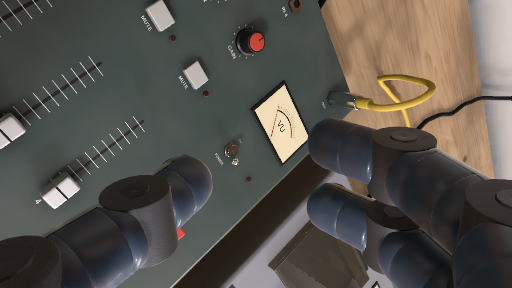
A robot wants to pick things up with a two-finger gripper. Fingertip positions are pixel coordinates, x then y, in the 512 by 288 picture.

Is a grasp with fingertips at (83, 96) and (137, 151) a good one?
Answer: No

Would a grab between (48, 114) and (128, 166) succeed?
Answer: No

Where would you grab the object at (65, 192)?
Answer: [[38, 166], [77, 207]]

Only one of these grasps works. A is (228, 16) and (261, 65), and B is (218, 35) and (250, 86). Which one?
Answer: A

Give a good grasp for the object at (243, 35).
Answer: [[246, 69], [247, 11]]

